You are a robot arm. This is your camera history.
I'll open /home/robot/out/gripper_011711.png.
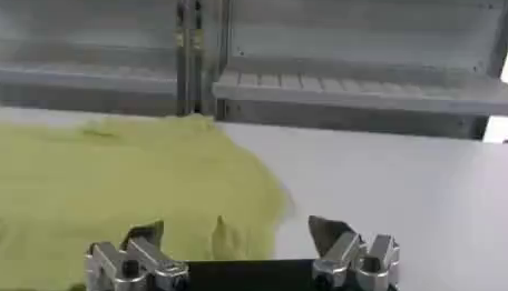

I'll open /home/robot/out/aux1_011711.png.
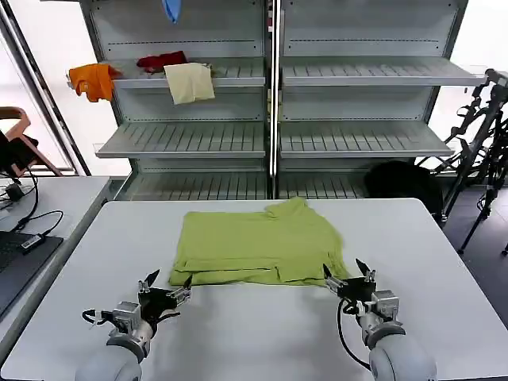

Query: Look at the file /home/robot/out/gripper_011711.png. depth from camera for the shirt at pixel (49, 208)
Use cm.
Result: 31.2 centimetres
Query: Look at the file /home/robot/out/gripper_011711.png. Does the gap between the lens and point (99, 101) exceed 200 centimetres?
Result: no
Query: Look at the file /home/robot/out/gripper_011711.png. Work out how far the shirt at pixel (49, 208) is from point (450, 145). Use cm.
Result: 50.4 centimetres
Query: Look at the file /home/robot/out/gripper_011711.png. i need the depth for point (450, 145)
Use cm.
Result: 52.8 centimetres
